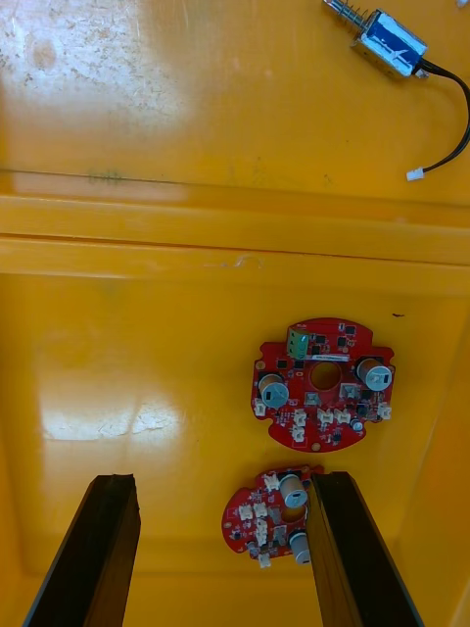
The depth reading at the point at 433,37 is 19 cm.
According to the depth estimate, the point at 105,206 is 15 cm from the camera.
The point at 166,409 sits 26 cm from the camera.
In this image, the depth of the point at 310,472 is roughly 27 cm.
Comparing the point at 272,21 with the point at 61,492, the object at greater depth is the point at 61,492.
